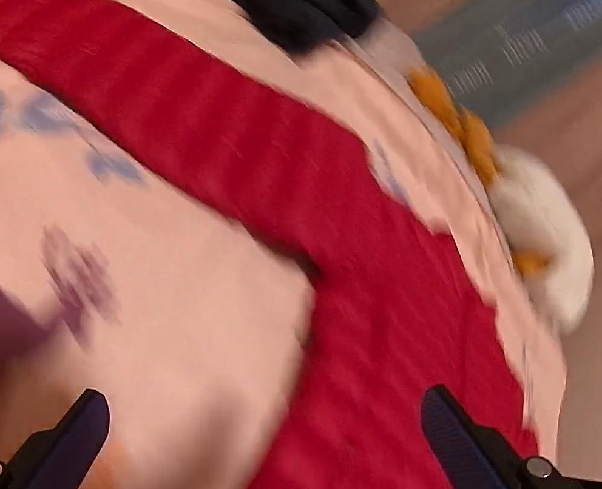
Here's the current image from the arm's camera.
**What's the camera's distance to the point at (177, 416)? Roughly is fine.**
It's about 156 mm away.

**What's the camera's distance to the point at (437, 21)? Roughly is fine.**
It's about 1046 mm away.

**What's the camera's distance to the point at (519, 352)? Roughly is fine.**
It's about 671 mm away.

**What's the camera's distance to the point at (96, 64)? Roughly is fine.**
It's about 209 mm away.

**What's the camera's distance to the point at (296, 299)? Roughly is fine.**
It's about 259 mm away.

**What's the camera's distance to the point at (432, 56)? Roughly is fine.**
It's about 1131 mm away.

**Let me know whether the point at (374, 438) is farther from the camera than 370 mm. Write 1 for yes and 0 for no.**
0

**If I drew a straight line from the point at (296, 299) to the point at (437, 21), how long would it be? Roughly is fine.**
approx 1220 mm

